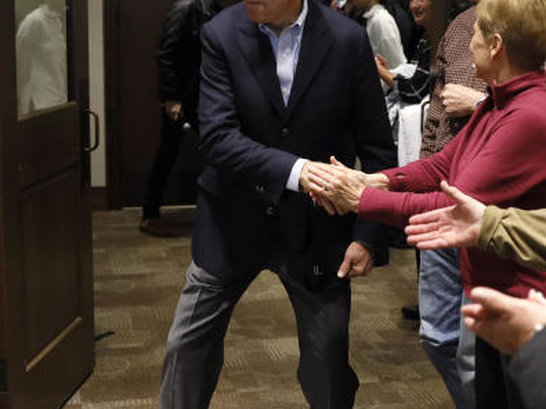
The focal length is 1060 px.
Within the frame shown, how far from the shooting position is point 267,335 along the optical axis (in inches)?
178

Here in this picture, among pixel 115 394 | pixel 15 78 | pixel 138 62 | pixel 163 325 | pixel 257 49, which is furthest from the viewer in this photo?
pixel 138 62

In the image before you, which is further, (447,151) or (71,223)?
(71,223)

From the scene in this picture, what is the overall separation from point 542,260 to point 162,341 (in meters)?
2.71

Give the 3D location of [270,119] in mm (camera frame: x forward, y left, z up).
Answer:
(2698, 8, 217)

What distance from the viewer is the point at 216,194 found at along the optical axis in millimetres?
2722

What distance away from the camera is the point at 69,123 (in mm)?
3668

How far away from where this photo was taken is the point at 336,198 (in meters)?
2.50

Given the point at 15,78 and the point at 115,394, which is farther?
the point at 115,394

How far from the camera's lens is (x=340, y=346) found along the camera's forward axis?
2.79 m

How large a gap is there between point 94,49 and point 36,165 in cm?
382

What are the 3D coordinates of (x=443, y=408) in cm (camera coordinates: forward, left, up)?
(371, -58, -70)

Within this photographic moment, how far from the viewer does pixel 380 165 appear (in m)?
2.78

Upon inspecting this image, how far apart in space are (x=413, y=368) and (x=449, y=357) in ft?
4.15

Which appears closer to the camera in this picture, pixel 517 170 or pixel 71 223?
pixel 517 170

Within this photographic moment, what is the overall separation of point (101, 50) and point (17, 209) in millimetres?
3988

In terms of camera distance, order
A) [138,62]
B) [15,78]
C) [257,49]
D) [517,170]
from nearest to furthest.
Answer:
[517,170], [257,49], [15,78], [138,62]

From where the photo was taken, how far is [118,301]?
196 inches

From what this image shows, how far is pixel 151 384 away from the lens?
3.92 metres

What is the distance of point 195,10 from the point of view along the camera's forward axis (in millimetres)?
5809

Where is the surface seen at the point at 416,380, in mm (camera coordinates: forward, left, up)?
(3996, -533, -654)

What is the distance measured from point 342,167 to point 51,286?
139 centimetres

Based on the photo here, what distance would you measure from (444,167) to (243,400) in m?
1.46
